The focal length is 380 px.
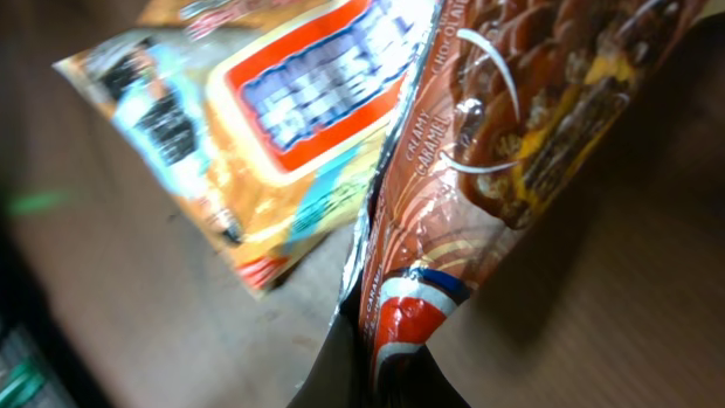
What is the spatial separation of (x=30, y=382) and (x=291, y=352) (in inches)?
8.47

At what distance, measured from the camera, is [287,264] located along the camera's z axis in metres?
0.153

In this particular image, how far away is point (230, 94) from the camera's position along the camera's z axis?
0.133 meters

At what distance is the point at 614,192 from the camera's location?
12.8 cm

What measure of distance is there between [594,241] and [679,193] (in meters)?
0.029

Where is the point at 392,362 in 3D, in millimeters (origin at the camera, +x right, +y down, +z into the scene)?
(5, 27, 65)

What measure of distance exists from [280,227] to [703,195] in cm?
13.9

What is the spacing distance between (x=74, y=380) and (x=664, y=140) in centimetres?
37.0

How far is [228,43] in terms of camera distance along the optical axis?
0.133m

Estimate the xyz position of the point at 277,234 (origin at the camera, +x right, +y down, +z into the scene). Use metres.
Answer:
(-0.031, 0.011, 0.138)

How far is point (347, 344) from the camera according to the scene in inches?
2.95

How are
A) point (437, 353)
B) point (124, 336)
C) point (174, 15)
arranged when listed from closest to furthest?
1. point (174, 15)
2. point (437, 353)
3. point (124, 336)

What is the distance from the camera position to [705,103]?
114 mm

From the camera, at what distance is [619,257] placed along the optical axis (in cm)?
13.1

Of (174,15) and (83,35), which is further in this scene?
(83,35)

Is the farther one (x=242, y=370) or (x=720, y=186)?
(x=242, y=370)

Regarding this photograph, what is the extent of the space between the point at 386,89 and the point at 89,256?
242 millimetres

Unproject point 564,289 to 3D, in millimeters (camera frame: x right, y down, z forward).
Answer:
(75, 32, 140)

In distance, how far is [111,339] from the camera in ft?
0.852

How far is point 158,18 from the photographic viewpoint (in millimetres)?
139

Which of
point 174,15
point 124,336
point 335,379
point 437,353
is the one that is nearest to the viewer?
point 335,379

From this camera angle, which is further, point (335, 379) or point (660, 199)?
point (660, 199)

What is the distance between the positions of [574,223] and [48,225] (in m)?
0.321
